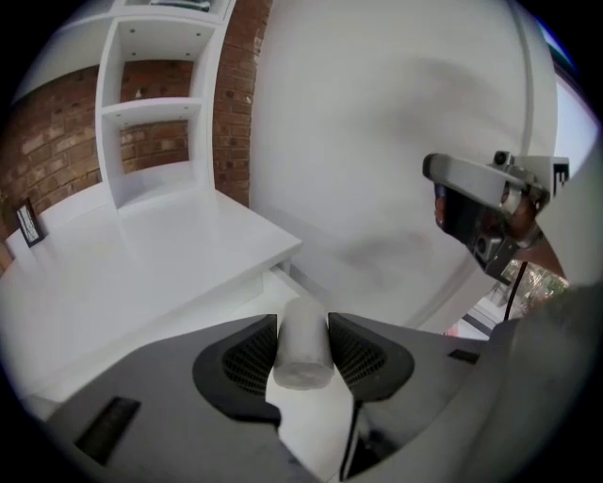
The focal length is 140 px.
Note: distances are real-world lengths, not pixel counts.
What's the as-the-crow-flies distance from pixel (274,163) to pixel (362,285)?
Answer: About 68.2cm, straight-line.
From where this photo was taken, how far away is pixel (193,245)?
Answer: Maybe 17.1cm.
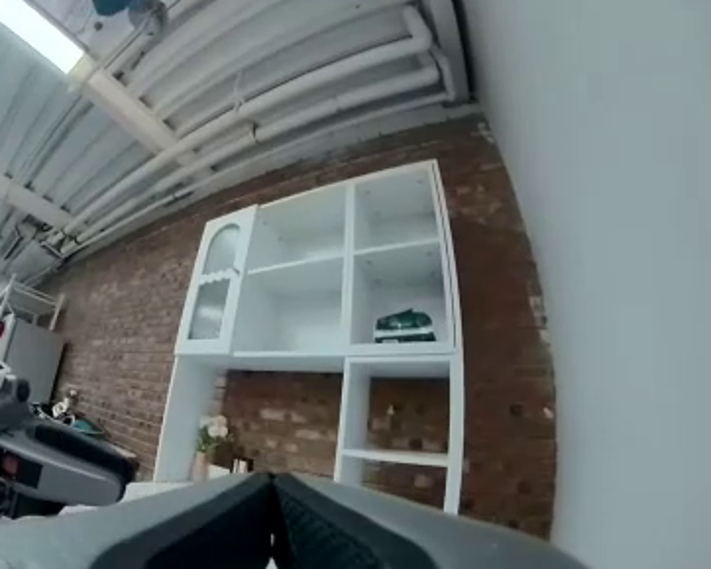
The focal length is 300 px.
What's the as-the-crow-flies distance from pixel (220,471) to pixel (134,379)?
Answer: About 98.5cm, straight-line.
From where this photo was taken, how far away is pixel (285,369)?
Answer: Maybe 112.2cm.
